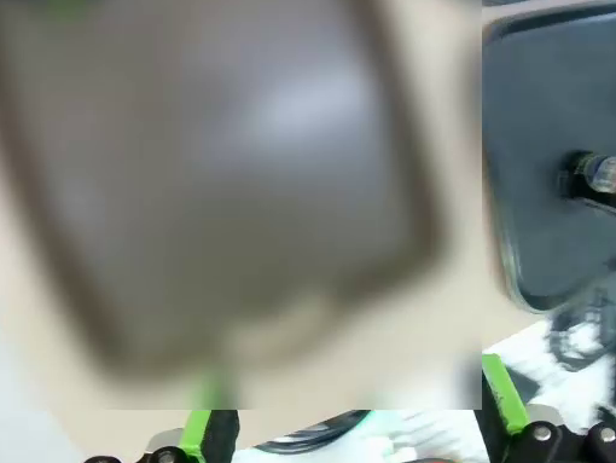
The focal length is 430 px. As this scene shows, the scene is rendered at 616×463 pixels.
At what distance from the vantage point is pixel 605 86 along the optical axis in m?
0.324

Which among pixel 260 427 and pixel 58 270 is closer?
pixel 58 270

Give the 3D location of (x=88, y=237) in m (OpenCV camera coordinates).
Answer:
(-0.163, 0.003, 0.297)

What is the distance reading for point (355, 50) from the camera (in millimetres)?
288

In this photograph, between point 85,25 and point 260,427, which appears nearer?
point 85,25

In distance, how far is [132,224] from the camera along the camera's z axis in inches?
11.79

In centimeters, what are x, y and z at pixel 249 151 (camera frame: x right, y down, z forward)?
(-4.1, -5.6, 29.9)

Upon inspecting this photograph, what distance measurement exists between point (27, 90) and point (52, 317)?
0.584 feet

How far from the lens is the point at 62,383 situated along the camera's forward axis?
0.325 m

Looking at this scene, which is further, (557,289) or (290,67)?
(557,289)

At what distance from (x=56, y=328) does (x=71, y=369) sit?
1.57 inches

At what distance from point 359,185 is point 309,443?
0.349 metres

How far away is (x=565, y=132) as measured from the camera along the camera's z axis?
0.330 meters

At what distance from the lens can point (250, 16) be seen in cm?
27.3

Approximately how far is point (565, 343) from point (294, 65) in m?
0.581

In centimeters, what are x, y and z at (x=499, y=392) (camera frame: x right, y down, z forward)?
(5.1, 4.3, 10.4)

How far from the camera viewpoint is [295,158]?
30.4 cm

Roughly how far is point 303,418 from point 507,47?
364 mm

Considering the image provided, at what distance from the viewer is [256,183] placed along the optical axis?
1.002 feet

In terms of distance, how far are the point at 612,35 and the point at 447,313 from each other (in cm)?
31.0

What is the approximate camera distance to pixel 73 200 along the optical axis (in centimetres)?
28.8
